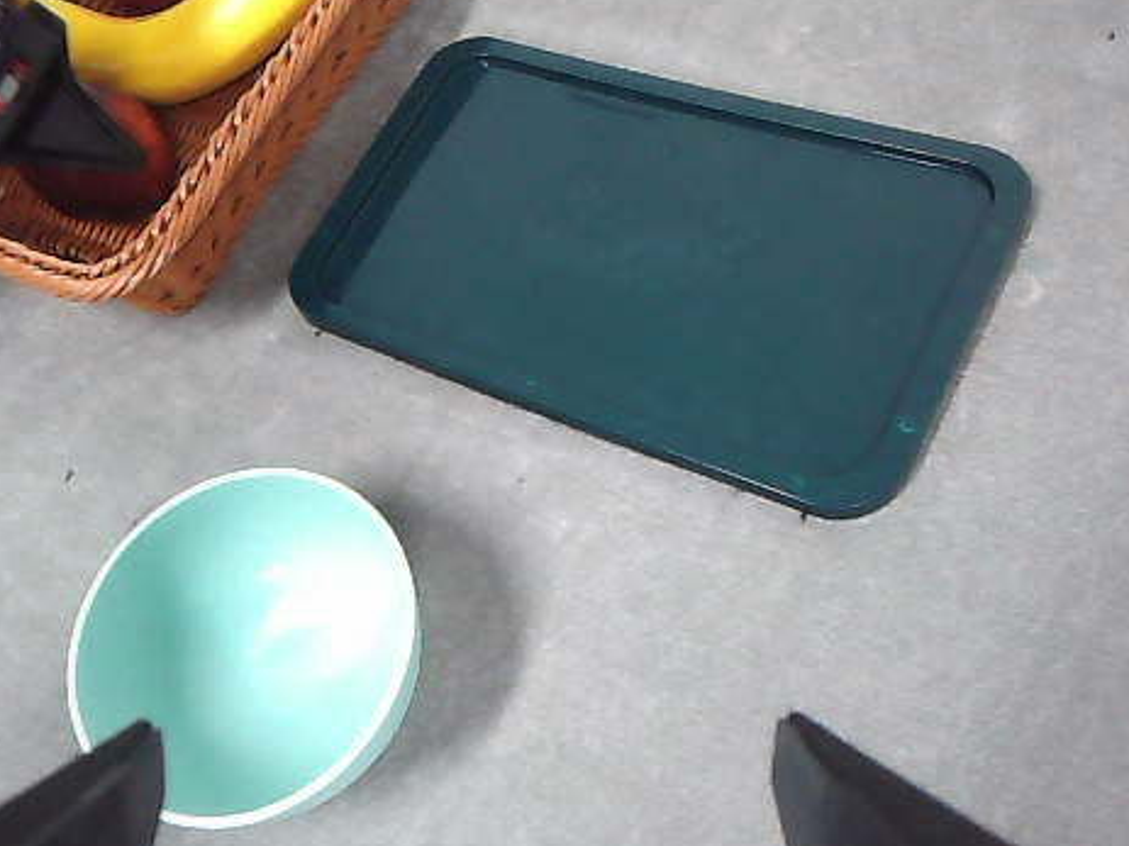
Input: So how far away from us is the dark green tray seen at (669, 262) in this picture?
A) 43.8 cm B) 87.3 cm
Output: A)
Input: Please, the length of the dark green tray seen at (669, 262)?
A) 13.9 cm B) 7.2 cm C) 27.0 cm
Output: C)
Input: Please compare the bowl seen at (247, 637) and the plum seen at (115, 184) and say which is nearer to the camera.
A) the plum B) the bowl
Output: B)
